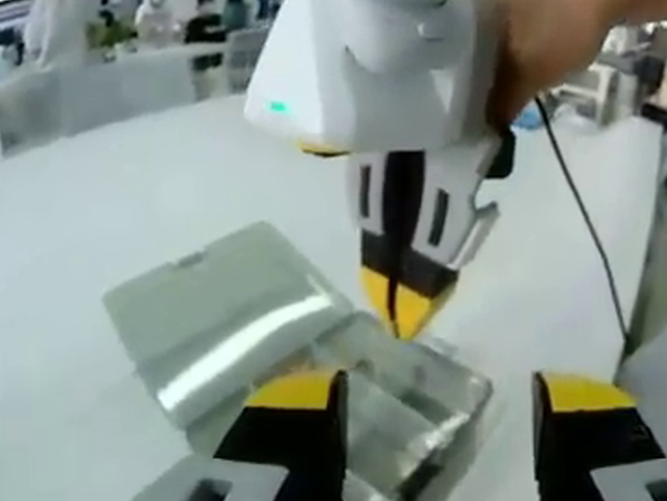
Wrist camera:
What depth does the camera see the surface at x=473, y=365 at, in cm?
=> 30.0 centimetres
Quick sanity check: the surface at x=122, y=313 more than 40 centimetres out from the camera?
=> No
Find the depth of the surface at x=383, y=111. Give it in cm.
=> 10.4 centimetres
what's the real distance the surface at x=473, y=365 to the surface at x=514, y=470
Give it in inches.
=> 4.0 inches
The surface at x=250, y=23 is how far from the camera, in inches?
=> 129.5 inches
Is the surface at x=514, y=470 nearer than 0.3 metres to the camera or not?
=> Yes
